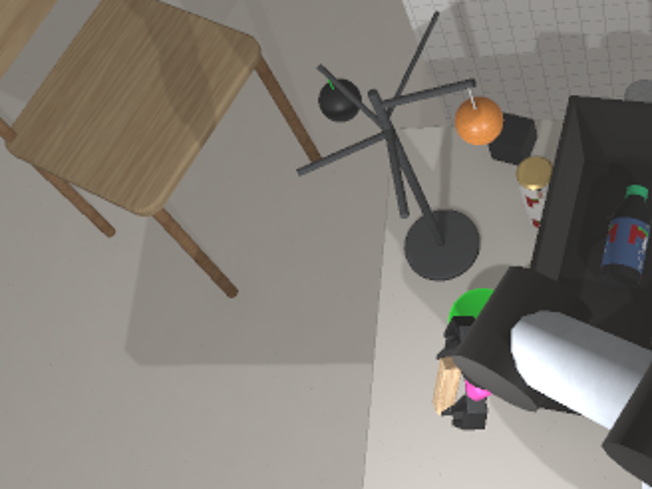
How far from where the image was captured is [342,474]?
7.844 ft

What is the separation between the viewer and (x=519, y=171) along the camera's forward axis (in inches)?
62.32

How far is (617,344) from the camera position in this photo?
954mm

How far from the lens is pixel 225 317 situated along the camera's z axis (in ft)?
8.64

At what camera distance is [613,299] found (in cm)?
160.2

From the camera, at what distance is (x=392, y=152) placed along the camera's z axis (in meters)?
1.39

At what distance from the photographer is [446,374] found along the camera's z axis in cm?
134.0

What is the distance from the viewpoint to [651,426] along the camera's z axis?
0.84 m

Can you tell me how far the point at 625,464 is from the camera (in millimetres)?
896
